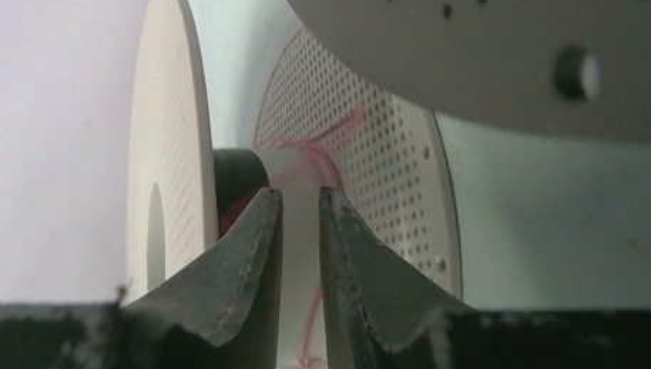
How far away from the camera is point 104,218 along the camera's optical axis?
0.624m

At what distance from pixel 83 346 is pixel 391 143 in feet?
0.542

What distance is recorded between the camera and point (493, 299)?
0.149m

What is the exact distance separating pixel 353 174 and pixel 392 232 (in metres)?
0.033

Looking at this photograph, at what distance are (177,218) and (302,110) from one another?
0.347ft

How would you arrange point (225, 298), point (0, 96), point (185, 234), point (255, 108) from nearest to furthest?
point (225, 298)
point (185, 234)
point (255, 108)
point (0, 96)

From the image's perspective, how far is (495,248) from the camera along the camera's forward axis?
0.148 metres

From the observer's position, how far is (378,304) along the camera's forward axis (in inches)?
3.18

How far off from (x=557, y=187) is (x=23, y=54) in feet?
2.000

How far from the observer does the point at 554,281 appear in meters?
0.130

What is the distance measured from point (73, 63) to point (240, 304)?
0.615 metres

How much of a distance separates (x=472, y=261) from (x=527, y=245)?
2.1 cm

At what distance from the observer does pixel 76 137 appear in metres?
0.619

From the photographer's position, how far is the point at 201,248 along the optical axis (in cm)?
14.2

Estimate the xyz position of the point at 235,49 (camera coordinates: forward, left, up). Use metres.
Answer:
(0.374, 0.056, 0.084)

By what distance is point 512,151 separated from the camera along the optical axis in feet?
0.465

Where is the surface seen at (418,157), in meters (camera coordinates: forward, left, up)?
(0.177, -0.026, 0.008)

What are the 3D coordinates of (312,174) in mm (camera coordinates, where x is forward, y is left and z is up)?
(240, 5, 4)

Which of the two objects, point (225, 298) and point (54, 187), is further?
point (54, 187)

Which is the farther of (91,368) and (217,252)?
(217,252)

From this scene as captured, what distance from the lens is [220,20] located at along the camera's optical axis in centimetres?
41.5

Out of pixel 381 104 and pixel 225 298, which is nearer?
pixel 225 298

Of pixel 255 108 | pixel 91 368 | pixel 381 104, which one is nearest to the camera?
pixel 91 368
